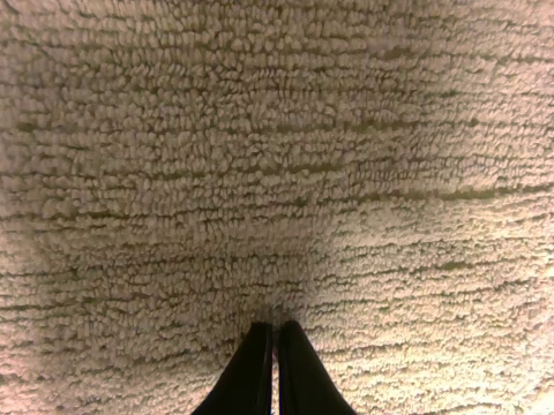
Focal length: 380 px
[request] what depth is point x=525, y=103 at
[1] 0.12 metres [2] 0.08 metres [3] 0.18 metres
[reply] [2]
[request] what depth is point x=458, y=74 at
[1] 0.15 metres [2] 0.04 metres [3] 0.08 metres
[reply] [3]
[request] what depth is point x=184, y=74 at
[1] 0.14 metres [2] 0.05 metres [3] 0.10 metres [4] 0.07 metres
[reply] [4]
[request] what depth is point x=257, y=212 at
[1] 0.08 metres [2] 0.01 metres [3] 0.04 metres [4] 0.02 metres
[reply] [1]
[request] what depth is point x=50, y=155 at
[1] 0.07 metres [2] 0.14 metres [3] 0.28 metres [4] 0.58 metres
[reply] [1]
[request] what depth is point x=489, y=310 at
[1] 0.10 metres [2] 0.16 metres [3] 0.07 metres
[reply] [1]
[request] What's the camera's distance to point x=159, y=366?
[1] 0.09 metres [2] 0.06 metres
[reply] [1]
